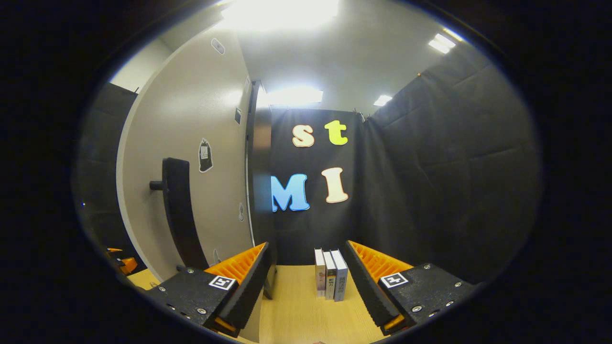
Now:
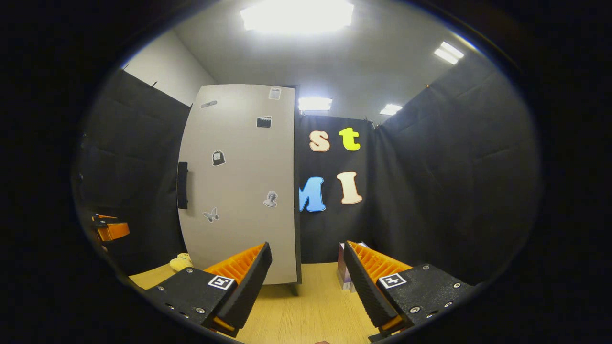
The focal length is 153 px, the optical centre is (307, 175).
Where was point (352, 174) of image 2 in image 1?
[338, 170]
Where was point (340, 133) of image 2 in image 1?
[326, 126]
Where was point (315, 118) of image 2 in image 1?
[299, 111]
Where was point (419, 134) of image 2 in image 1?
[409, 127]
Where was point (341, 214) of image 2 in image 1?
[325, 213]
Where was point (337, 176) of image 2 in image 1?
[322, 172]
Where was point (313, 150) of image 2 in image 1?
[296, 145]
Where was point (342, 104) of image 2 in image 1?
[331, 96]
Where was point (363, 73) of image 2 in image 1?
[353, 64]
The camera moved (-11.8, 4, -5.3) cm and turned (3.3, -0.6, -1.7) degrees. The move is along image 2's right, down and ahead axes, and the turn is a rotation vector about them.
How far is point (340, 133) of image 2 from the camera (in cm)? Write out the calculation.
Match in image 1: (326, 126)
Lens distortion: too large to triangulate
Estimated depth ≈ 135.2 cm
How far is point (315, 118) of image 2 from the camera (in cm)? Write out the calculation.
Match in image 1: (299, 111)
Lens distortion: too large to triangulate
Estimated depth ≈ 138.4 cm
